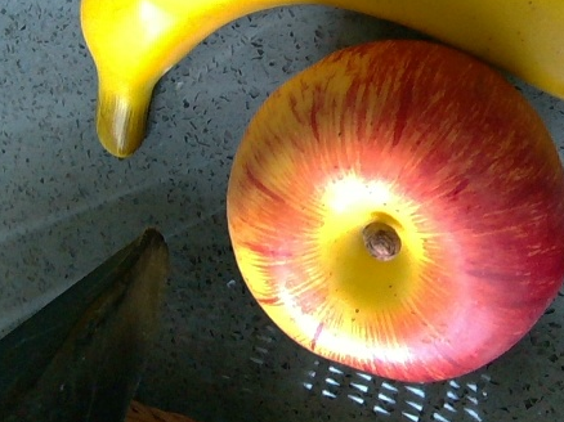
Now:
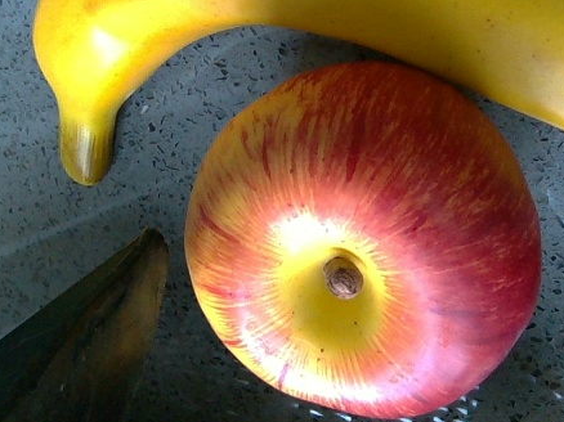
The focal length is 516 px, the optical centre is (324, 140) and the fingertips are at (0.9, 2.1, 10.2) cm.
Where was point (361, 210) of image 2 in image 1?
[405, 173]
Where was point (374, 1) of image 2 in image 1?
out of view
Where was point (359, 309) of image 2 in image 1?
[395, 272]
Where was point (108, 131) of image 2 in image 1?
[144, 105]
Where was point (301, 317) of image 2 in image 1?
[338, 278]
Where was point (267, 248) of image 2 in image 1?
[310, 209]
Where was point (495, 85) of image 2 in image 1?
[532, 67]
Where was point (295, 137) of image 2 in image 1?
[344, 102]
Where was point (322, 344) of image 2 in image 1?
[357, 304]
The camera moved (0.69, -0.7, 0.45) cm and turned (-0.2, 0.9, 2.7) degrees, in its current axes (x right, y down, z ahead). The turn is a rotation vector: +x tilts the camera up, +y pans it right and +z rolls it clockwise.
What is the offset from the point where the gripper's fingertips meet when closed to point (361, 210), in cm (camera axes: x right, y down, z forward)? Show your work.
Same point in image 1: (405, 173)
Lens distortion: small
Corrected for the turn = (405, 173) rotated by (0.2, -0.9, -2.7) degrees = (398, 167)
Disparity in y = 167 - 210 = -43 px
Pixels from centre = 167 - 140 = 27 px
Depth = (focal length * move down - pixels from centre * move ahead) / disparity = (516 * (-0.7) - 27 * 0.45) / (-43) = (-361.2 - 12.15) / (-43) = -373.35 / (-43) = 8.7 cm
Right of the camera = (x - centre x) * depth / focal length = (361 - 324) * 8.7 / 516 = 0.6 cm
Down from the camera = (y - centre y) * depth / focal length = (210 - 140) * 8.7 / 516 = 1.2 cm
Offset = (right, down, depth) - fingertips = (0.6, 1.2, 8.7) - (0.9, 2.1, 10.2) = (-0.3, -0.9, -1.5) cm
Is that point where the fingertips would close? maybe
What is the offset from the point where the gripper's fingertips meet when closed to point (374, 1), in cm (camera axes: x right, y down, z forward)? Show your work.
Same point in image 1: out of view, so can't triangulate
Depth ~ 10.8 cm
Right of the camera = (x - centre x) * depth / focal length = (374 - 324) * 10.8 / 516 = 1.0 cm
Down from the camera = (y - centre y) * depth / focal length = (1 - 140) * 10.8 / 516 = -2.9 cm
Offset = (right, down, depth) - fingertips = (1.0, -2.9, 10.8) - (0.9, 2.1, 10.2) = (0.1, -5.0, 0.6) cm
Is that point where the fingertips would close? no
